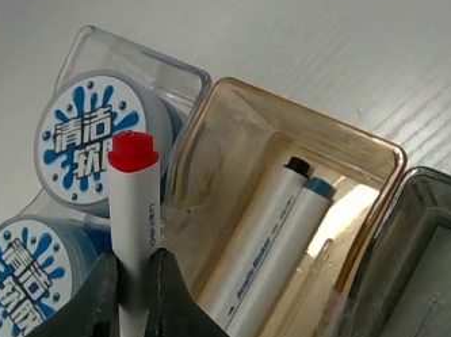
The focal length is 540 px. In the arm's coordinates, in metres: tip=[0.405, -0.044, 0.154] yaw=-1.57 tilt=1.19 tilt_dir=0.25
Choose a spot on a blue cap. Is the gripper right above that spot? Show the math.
Blue cap: pixel (320, 187)
Where the gripper would land: (139, 267)
Offset right in the image: about 0.022 m
Offset up in the image: about 0.047 m
Image right, in the arm's axes = (cos(yaw), sin(yaw)) = (cos(-1.57), sin(-1.57)) = (0.001, -1.000)
Image up, in the arm's axes = (-sin(yaw), cos(yaw)) = (1.000, 0.001)
Move = offset right * image right + offset up * image up = 0.022 * (0.001, -1.000) + 0.047 * (1.000, 0.001) = (0.047, -0.022) m
New position = tip + move = (0.405, -0.044) + (0.047, -0.022) = (0.452, -0.066) m
Distance to move = sqrt(0.047^2 + (-0.022)^2) = 0.052 m
Lined up (within 0.02 m)? 0.052 >= 0.02, so no
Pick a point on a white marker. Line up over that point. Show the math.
White marker: pixel (305, 218)
Where the gripper would land: (139, 267)
Offset right in the image: about 0.014 m
Offset up in the image: about 0.033 m
Image right, in the arm's axes = (cos(yaw), sin(yaw)) = (cos(-1.57), sin(-1.57)) = (0.001, -1.000)
Image up, in the arm's axes = (-sin(yaw), cos(yaw)) = (1.000, 0.001)
Move = offset right * image right + offset up * image up = 0.014 * (0.001, -1.000) + 0.033 * (1.000, 0.001) = (0.033, -0.014) m
New position = tip + move = (0.405, -0.044) + (0.033, -0.014) = (0.438, -0.058) m
Distance to move = sqrt(0.033^2 + (-0.014)^2) = 0.036 m
Already lined up (within 0.02 m)? 0.036 >= 0.02, so no
